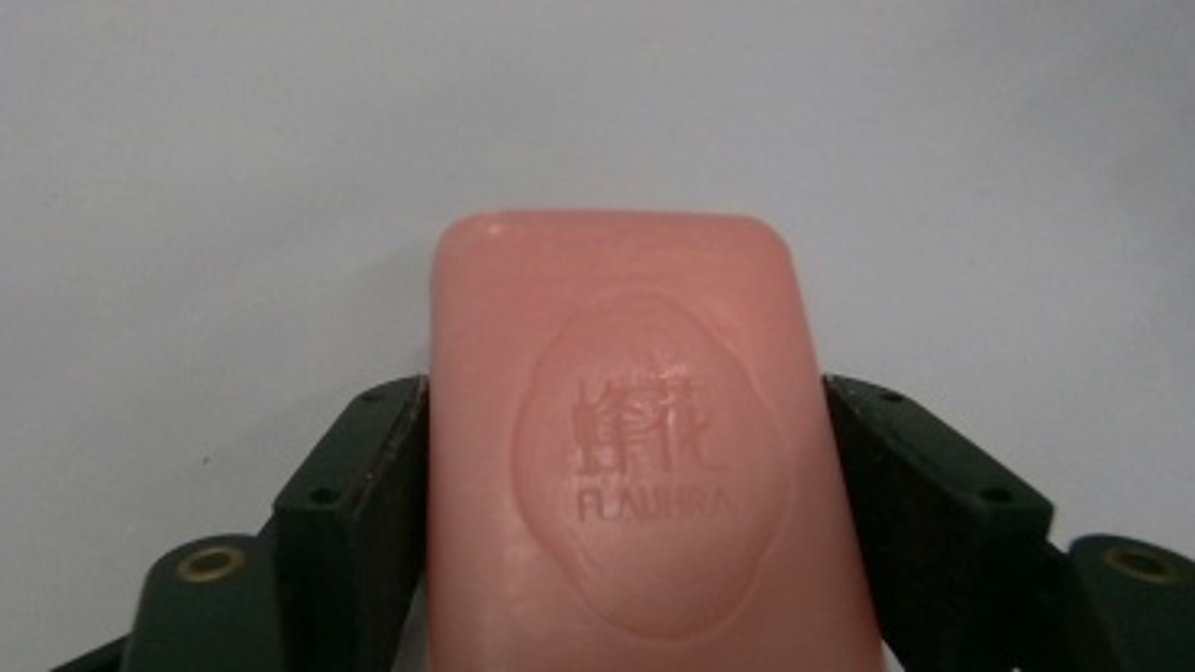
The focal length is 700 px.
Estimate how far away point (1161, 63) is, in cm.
16.3
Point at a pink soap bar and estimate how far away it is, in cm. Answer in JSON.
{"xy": [657, 644], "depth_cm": 7.0}
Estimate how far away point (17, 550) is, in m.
0.10
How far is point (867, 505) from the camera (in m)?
0.08
